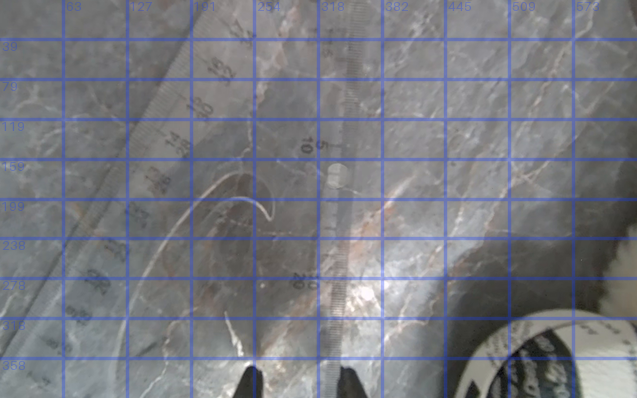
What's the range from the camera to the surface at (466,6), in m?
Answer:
0.094
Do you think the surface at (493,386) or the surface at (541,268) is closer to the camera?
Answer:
surface at (493,386)
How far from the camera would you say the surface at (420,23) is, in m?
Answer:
0.093
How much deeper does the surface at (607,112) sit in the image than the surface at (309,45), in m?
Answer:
0.022
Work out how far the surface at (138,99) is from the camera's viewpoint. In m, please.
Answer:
0.083
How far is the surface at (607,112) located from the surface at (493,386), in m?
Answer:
0.089
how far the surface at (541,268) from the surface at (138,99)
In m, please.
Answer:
0.137
